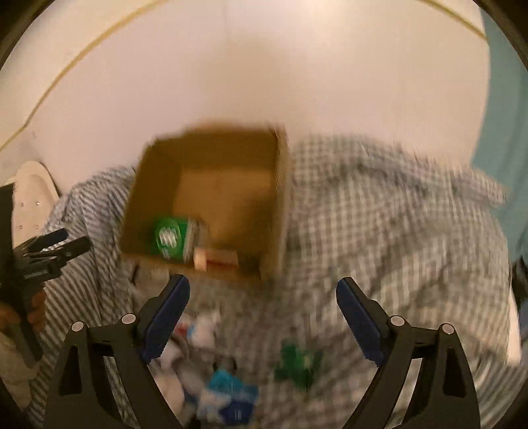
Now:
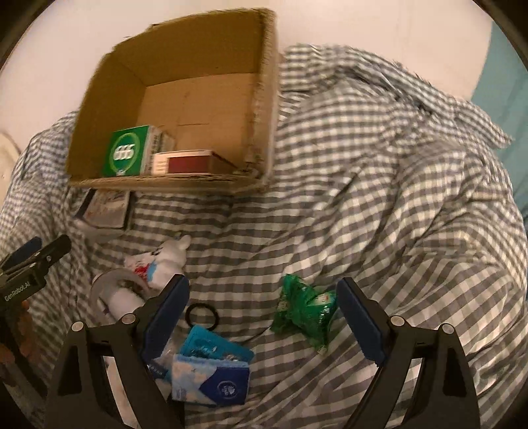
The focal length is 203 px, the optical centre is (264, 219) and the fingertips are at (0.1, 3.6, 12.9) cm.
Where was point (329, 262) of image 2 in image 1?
[318, 333]
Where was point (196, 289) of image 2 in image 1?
[223, 348]
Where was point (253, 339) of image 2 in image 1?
[260, 384]
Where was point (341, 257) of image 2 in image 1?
[327, 329]
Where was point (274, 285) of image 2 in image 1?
[277, 350]
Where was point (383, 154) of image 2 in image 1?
[376, 243]
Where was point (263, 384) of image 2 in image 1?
[262, 413]
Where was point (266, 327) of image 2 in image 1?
[267, 379]
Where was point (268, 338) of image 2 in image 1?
[270, 384]
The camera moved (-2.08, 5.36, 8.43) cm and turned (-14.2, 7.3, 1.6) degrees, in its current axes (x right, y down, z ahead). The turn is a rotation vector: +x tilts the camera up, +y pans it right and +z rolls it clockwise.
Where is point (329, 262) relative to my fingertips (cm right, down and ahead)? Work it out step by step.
In image 1: (318, 333)
Lens distortion: too large to triangulate
Depth ≈ 21.7 cm
Right of the camera ≈ 7.4 cm
Down from the camera ≈ 4.8 cm
From the fingertips = (right, down, depth) − fingertips = (7.4, 4.8, 21.7) − (0.1, 3.6, 12.9) = (7.3, 1.2, 8.8) cm
Between the fingers? no
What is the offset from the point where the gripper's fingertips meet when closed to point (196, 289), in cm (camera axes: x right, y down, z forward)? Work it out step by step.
In image 1: (223, 348)
Lens distortion: too large to triangulate
Depth ≈ 22.9 cm
Right of the camera ≈ -8.3 cm
Down from the camera ≈ 8.5 cm
From the fingertips = (right, down, depth) − fingertips = (-8.3, 8.5, 22.9) − (0.1, 3.6, 12.9) = (-8.4, 4.9, 10.0) cm
Between the fingers? no
